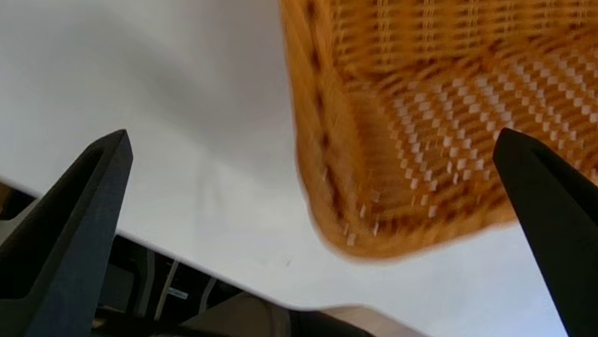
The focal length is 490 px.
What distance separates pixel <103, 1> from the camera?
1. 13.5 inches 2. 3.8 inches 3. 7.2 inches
3.
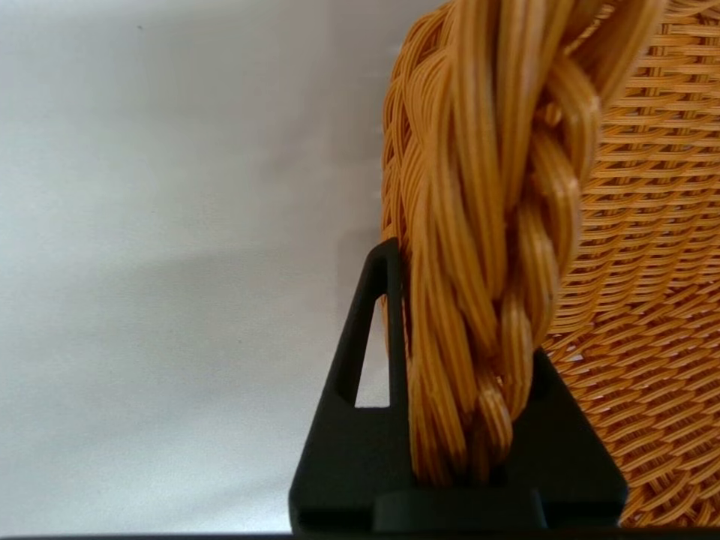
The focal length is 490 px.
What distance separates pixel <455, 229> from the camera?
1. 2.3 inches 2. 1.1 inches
1.
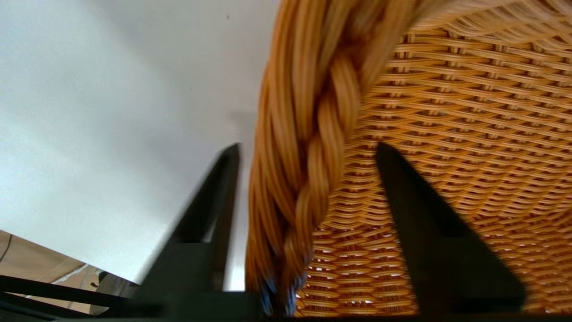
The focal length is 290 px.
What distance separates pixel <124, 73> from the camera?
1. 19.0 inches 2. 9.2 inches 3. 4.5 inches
3.
